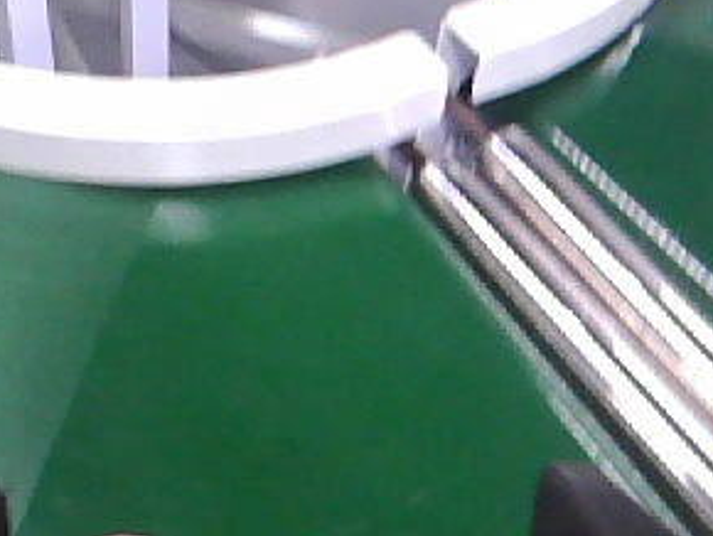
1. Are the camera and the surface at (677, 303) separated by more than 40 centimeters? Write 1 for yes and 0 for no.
1
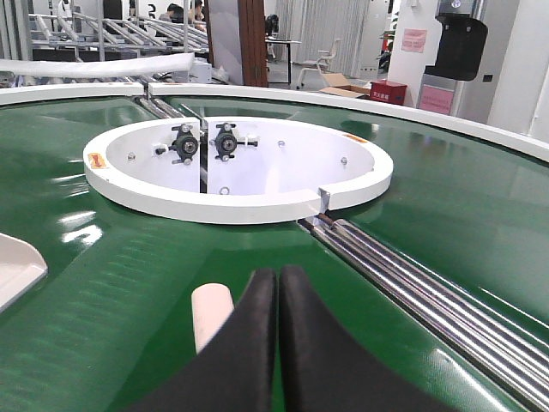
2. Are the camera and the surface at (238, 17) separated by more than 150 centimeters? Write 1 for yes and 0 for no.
1
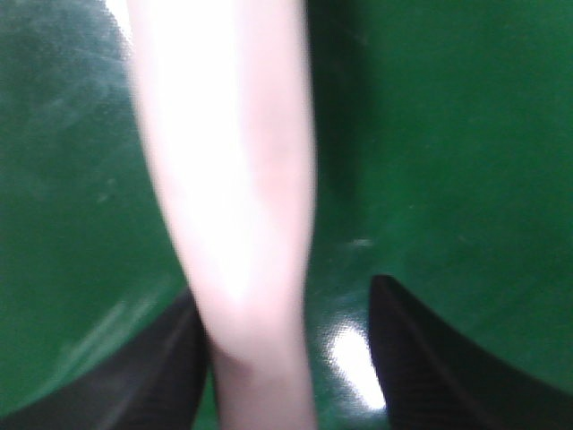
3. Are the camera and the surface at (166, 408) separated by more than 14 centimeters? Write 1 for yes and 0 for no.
0
